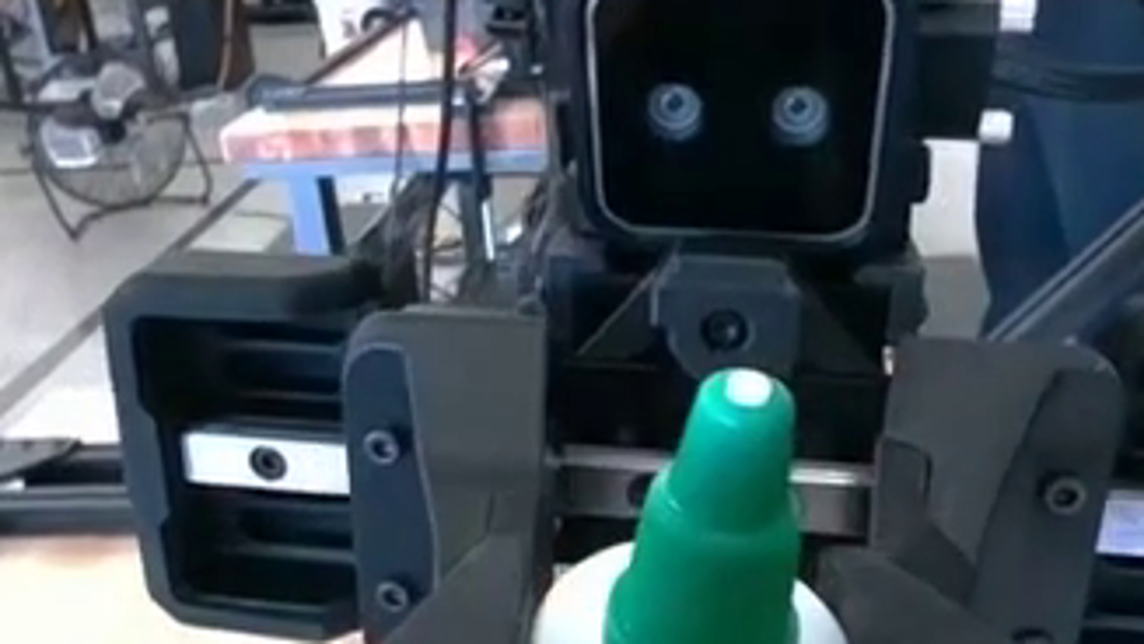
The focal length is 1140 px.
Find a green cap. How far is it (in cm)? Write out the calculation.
Location: (697, 642)
Opposite edges: (634, 542), (798, 548)
Size in the image = √((798 − 634)² + (548 − 542)²) = 164 px
Real size ≈ 1.2 cm
Depth = focal length × real size / size in the image = 1140 × 1.2 / 164 = 8.3 cm
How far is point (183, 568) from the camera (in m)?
0.191
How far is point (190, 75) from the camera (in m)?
5.184
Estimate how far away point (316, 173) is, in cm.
155.0
